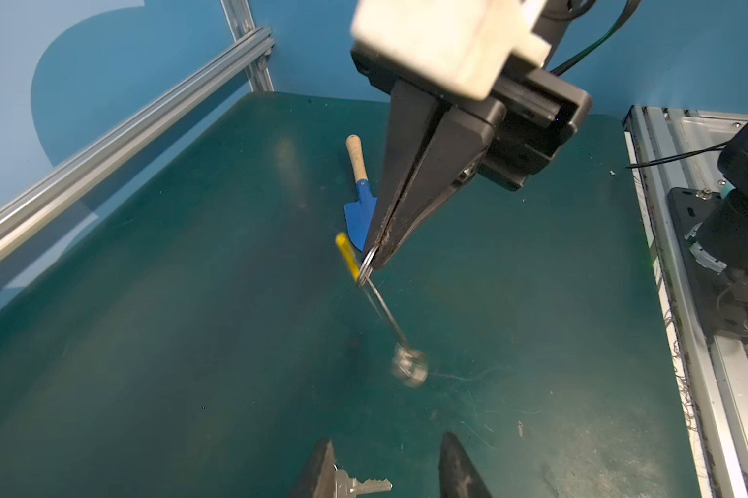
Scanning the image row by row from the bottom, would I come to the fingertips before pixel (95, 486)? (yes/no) no
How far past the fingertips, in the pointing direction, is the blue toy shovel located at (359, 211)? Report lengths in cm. 35.1 centimetres
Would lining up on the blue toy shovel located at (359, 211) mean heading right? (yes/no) no
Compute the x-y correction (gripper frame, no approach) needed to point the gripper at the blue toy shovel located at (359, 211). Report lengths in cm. 2.5 centimetres to the left; 5.5 centimetres down
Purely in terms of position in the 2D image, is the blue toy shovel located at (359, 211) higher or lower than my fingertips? higher
